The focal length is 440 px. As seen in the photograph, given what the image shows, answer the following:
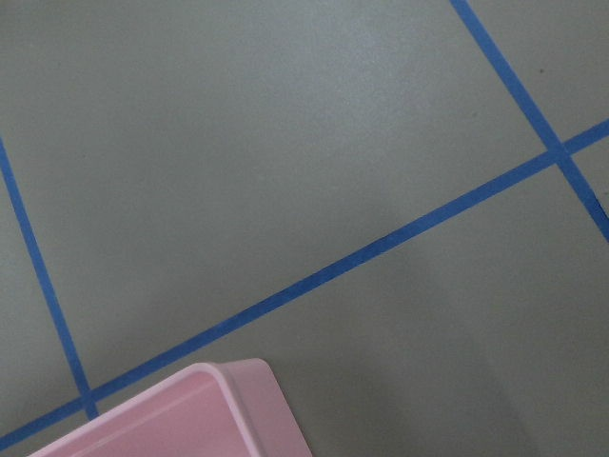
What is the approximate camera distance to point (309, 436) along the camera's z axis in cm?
30.9

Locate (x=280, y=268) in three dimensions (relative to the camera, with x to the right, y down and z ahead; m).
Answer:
(-0.018, 0.032, 0.331)

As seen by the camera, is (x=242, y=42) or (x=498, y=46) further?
(x=242, y=42)

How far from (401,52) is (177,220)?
218mm

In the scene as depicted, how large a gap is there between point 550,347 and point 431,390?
0.082 metres

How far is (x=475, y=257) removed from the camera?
30.4 centimetres

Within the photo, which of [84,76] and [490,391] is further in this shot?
[84,76]

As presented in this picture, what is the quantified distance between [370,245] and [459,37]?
0.554 ft

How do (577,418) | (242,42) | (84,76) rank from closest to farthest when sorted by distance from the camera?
(577,418), (242,42), (84,76)

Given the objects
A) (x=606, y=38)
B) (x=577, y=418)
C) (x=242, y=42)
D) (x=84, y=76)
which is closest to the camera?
(x=577, y=418)

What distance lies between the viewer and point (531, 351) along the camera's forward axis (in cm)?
28.9

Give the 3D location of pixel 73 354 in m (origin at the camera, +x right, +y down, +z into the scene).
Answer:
(-0.188, 0.104, 0.356)

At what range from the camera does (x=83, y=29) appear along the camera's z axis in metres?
0.399

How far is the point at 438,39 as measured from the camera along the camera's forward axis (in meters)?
0.330

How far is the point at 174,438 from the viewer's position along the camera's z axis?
1.072 feet

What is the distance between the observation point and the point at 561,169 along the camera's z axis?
0.300 m

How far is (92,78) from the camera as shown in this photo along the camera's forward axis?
389 mm

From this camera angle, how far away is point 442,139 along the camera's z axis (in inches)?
12.58

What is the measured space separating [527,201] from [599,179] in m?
0.048

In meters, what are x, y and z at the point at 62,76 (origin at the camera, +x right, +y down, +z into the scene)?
(-0.219, -0.136, 0.396)

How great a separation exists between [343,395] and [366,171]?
0.531 ft

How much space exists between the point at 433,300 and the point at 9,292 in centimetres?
35.1

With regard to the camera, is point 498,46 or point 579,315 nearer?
point 579,315
